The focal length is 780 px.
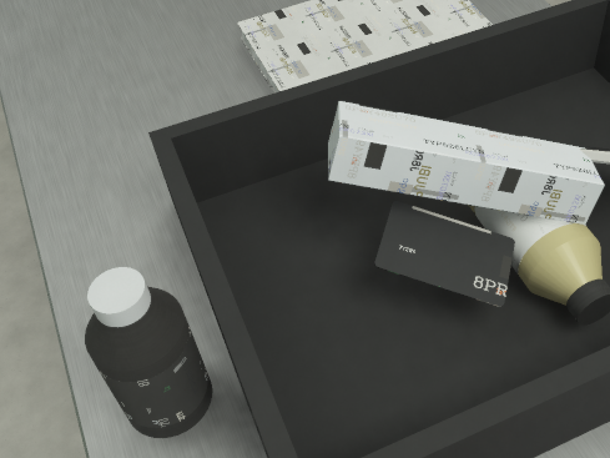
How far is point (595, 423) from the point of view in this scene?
0.463m

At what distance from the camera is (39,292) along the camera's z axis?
1.737 m

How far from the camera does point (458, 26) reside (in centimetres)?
70.8

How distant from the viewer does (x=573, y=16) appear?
621mm

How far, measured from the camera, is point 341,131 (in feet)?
1.527

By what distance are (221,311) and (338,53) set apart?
323 millimetres

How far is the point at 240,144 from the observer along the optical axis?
1.942 feet

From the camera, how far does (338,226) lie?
23.23 inches

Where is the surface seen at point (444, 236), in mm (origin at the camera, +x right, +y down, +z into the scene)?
(92, 5, 507)

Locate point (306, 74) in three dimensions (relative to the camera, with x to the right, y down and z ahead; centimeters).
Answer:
(0.1, -13.7, 68.5)

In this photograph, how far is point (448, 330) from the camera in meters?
0.522

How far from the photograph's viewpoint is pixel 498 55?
0.622 m

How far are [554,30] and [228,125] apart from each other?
28.1 centimetres

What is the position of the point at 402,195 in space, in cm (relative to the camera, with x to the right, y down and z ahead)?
(7.6, -2.6, 60.3)
